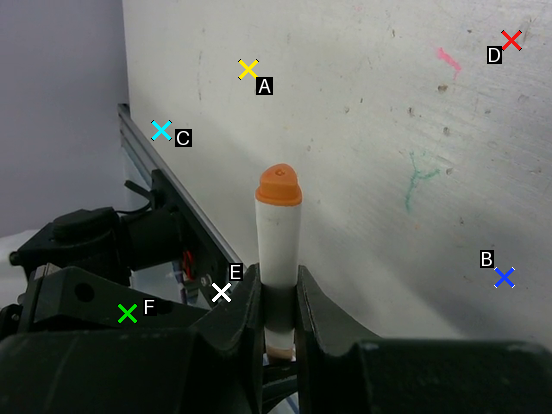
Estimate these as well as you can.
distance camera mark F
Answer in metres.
0.137

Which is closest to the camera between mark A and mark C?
mark A

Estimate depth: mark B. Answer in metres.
0.124

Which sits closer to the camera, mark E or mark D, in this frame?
mark D

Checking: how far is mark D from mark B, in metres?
0.081

